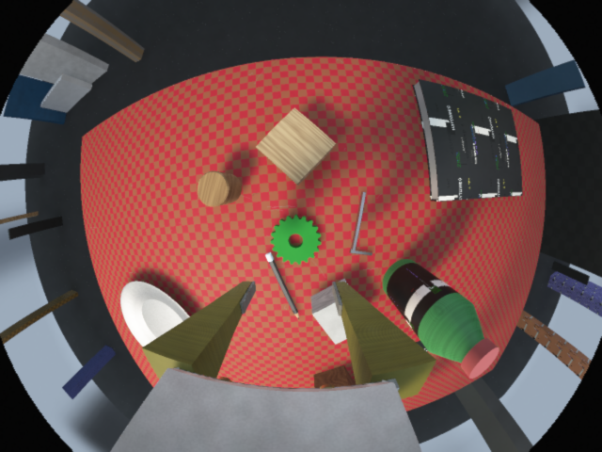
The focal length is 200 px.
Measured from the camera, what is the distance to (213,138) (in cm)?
20.3

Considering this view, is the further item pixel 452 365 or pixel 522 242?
pixel 452 365

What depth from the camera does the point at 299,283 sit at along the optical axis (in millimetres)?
233

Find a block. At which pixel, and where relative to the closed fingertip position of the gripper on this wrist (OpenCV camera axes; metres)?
(328, 314), offset (0.036, 0.046, 0.041)

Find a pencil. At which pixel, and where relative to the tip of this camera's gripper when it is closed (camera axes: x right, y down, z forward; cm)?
[281, 283], offset (-1.7, 1.8, 6.9)

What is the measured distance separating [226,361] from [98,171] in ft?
1.29

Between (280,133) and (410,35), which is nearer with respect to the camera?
(280,133)

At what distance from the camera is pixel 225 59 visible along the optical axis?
0.73 metres

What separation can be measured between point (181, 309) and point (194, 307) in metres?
0.03

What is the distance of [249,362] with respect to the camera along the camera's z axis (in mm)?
260

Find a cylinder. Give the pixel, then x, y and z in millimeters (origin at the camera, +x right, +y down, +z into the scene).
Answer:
[218,188], at (-76, -34, 171)

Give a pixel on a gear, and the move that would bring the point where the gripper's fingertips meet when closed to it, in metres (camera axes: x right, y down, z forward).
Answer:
[298, 229], offset (0.004, -0.046, 0.055)

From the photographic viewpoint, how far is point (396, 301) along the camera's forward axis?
0.619 feet

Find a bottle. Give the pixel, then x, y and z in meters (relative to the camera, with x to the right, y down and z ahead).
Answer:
[439,316], at (0.109, 0.072, 0.119)

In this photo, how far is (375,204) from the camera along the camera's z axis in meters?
0.21

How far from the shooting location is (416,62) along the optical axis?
71.6cm

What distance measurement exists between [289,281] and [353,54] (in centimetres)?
109.9

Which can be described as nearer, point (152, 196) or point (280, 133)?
point (280, 133)

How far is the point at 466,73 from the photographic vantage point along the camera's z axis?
27.51 inches

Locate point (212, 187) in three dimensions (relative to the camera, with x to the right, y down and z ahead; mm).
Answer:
(-83, -35, 171)

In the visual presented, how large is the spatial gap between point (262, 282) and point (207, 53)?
1.22 meters

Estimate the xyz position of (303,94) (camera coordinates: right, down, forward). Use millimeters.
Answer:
(3, -150, 194)

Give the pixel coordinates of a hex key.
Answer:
(357, 229)
